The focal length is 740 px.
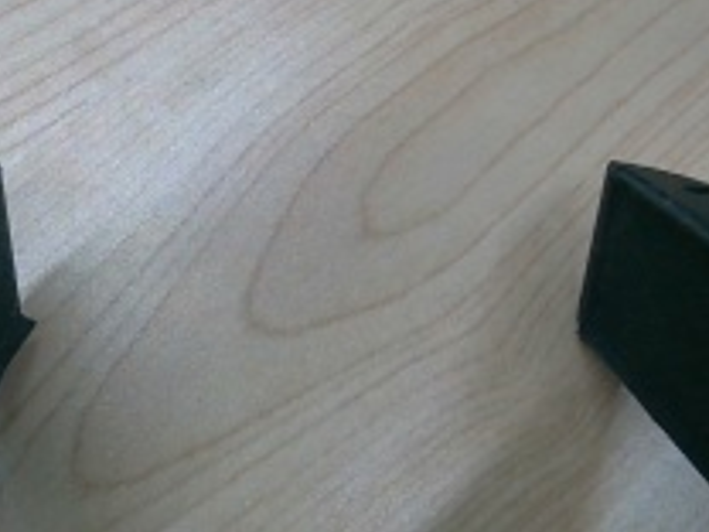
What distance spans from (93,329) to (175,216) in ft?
0.068

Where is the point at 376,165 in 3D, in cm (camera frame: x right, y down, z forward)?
(0.3, -1.6, 11.7)

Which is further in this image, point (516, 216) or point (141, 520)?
point (516, 216)

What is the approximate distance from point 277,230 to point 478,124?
3.8cm

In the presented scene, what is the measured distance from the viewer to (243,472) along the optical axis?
9.8 cm

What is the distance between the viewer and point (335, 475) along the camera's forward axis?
10.0 cm

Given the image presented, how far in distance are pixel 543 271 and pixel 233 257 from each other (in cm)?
4.6

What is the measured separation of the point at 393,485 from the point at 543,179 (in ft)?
0.173

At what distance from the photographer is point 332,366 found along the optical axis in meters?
0.105

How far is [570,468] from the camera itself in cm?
10.5

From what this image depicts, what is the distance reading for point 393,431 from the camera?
0.337 ft

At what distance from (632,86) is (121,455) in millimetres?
100

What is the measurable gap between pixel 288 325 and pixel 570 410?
4.1 centimetres

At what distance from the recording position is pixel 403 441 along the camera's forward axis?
102 mm

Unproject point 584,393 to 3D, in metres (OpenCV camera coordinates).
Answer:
(0.031, 0.018, 0.108)

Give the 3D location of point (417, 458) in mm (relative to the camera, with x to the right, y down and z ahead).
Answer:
(8, 26, 102)

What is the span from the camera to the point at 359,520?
0.098m

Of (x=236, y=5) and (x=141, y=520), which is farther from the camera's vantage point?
(x=236, y=5)

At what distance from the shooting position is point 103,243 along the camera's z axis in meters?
0.106

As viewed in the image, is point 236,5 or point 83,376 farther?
point 236,5

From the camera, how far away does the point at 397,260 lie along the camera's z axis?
11.1 cm
